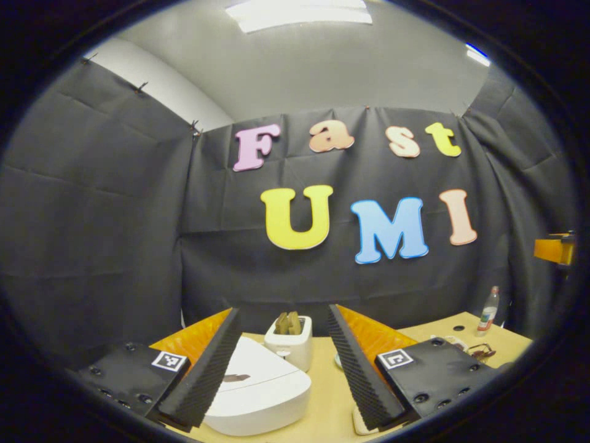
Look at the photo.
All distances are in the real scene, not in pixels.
The vector from the spot at pixel column 189, row 306 to the spot at pixel column 298, row 183 has a length of 98 centimetres.
The distance from the camera to the spot at pixel column 180, row 193 is 106 centimetres.
Of the spot at pixel column 211, row 104 and the spot at pixel column 189, row 306, the one sitting further away is the spot at pixel column 211, row 104.
The spot at pixel column 183, row 151 is at a depth of 109 centimetres.
The spot at pixel column 364, row 204 appears at a camera distance of 85 centimetres.
